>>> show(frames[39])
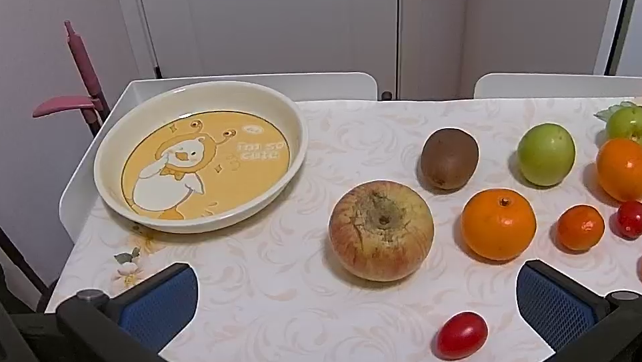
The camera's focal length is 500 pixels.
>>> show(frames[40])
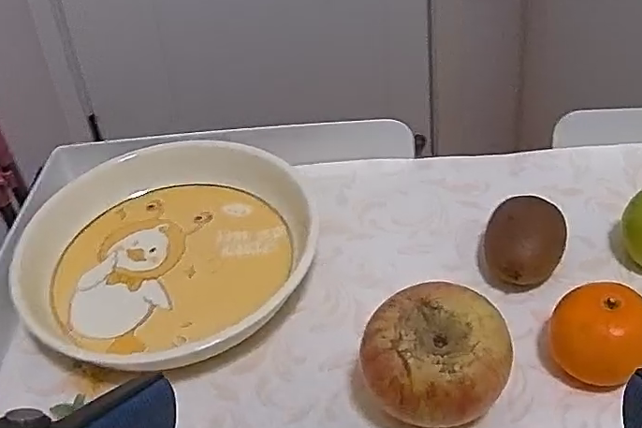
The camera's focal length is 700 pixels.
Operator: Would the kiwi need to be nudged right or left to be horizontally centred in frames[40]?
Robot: Left
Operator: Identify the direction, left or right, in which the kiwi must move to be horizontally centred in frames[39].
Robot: Left
